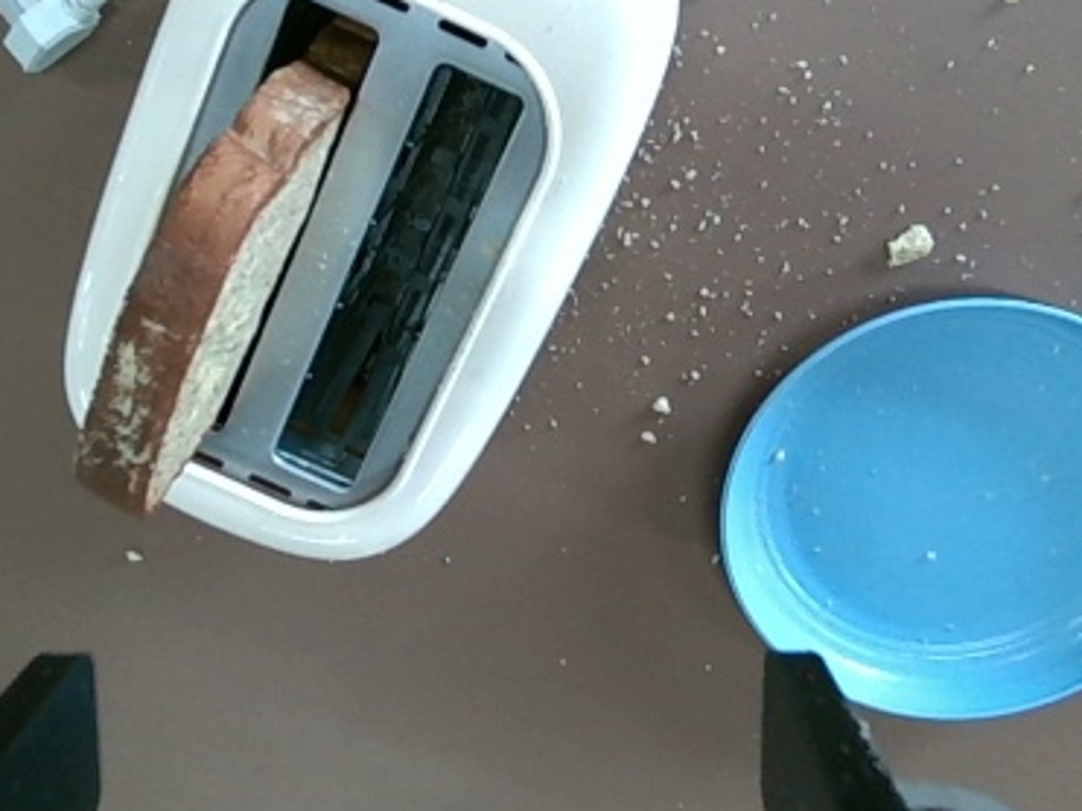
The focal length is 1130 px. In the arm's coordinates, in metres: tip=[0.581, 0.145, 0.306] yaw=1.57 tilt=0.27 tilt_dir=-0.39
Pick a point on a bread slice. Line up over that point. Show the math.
Bread slice: at (226, 234)
Where the gripper would land: (524, 293)
Error right in the picture ≈ -0.058 m
Error up in the picture ≈ 0.037 m
Picture right, in the arm's axes = (cos(yaw), sin(yaw)) = (cos(1.57), sin(1.57)) = (0.001, 1.000)
Picture up, in the arm's axes = (-sin(yaw), cos(yaw)) = (-1.000, 0.001)
Move = error right × picture right + error up × picture up = -0.058 × (0.001, 1.000) + 0.037 × (-1.000, 0.001) = (-0.037, -0.058) m
Goal = tip + move = (0.581, 0.145) + (-0.037, -0.058) = (0.544, 0.087) m
Length of the move = √((-0.037)² + (-0.058)²) = 0.069 m
Lined up already (within 0.02 m)? 0.069 ≥ 0.02, so no
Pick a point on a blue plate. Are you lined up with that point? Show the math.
Blue plate: at (972, 491)
Where the gripper would land: (524, 293)
Error right in the picture ≈ 0.178 m
Error up in the picture ≈ -0.146 m
Picture right, in the arm's axes = (cos(yaw), sin(yaw)) = (cos(1.57), sin(1.57)) = (0.001, 1.000)
Picture up, in the arm's axes = (-sin(yaw), cos(yaw)) = (-1.000, 0.001)
Move = error right × picture right + error up × picture up = 0.178 × (0.001, 1.000) + (-0.146) × (-1.000, 0.001) = (0.146, 0.178) m
Goal = tip + move = (0.581, 0.145) + (0.146, 0.178) = (0.727, 0.323) m
Length of the move = √(0.146² + 0.178²) = 0.230 m
Lined up (within 0.02 m)? 0.230 ≥ 0.02, so no
